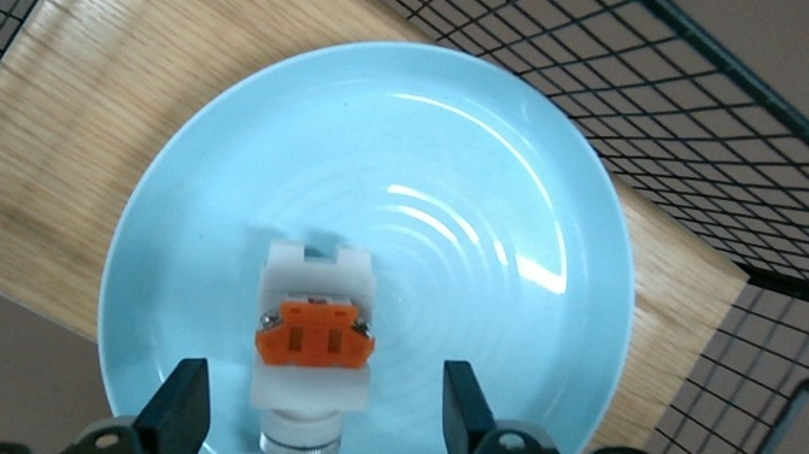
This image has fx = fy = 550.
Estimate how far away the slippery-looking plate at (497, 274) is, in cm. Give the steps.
Actual size ≈ 16.8 cm
Edges: (101, 285), (633, 285)
Size in the image = 633 - 101 = 532 px
Depth = focal length × actual size / size in the image = 550 × 16.8 / 532 = 17.4 cm
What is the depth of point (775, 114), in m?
0.12
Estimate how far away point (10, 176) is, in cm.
17.3
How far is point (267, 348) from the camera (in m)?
0.16
